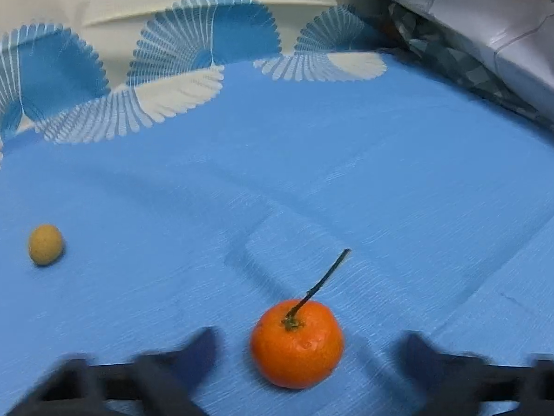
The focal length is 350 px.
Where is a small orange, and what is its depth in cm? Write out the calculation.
Location: (297, 339)
Opposite edges: (296, 300), (340, 358)
Size in the image = √((340 - 296)² + (358 - 300)²) = 73 px
Real size ≈ 3.0 cm
Depth = focal length · real size / size in the image = 350 · 3.0 / 73 = 14.4 cm
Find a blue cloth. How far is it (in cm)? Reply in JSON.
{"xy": [489, 238], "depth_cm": 21.3}
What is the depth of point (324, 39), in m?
0.552
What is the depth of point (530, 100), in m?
0.402
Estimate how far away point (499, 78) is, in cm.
42.7
